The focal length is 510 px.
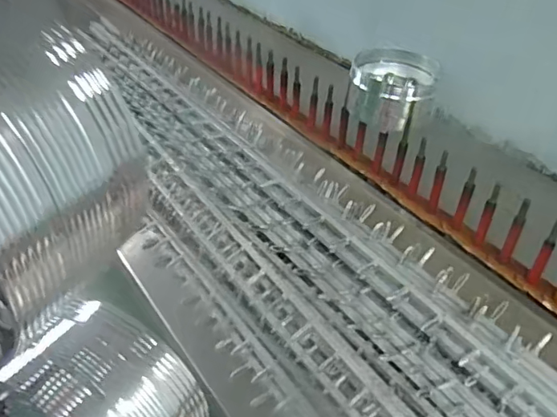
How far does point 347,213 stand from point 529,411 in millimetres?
415

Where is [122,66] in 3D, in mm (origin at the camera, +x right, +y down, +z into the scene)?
(-409, -374, 1350)

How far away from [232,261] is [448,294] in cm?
37.9

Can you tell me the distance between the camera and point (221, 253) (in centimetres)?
96.4

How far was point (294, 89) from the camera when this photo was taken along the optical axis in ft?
3.835

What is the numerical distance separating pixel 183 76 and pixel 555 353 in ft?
3.360

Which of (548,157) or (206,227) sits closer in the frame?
(206,227)

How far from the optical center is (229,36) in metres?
1.353

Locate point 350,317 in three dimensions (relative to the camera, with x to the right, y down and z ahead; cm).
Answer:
(10.9, 16.6, 77.9)

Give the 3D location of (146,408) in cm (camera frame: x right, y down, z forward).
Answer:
(-9.2, 13.9, 35.7)

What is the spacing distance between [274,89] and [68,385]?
99.4 centimetres

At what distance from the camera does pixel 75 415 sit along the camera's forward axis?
13.02 inches

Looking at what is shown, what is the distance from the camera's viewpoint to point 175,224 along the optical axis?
1103 millimetres

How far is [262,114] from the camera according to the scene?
118.6cm

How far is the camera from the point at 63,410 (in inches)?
13.06

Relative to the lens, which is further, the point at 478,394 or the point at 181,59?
the point at 181,59

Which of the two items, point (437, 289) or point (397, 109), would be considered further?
point (397, 109)

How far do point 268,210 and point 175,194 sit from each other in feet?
0.746

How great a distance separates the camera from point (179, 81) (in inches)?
50.82

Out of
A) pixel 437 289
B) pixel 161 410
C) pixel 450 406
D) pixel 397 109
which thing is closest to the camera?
pixel 161 410

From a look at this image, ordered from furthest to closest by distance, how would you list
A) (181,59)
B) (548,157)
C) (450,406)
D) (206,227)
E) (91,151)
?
(181,59) > (548,157) > (206,227) > (450,406) > (91,151)

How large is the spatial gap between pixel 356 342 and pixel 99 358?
1.622 feet

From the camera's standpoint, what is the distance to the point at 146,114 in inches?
48.26
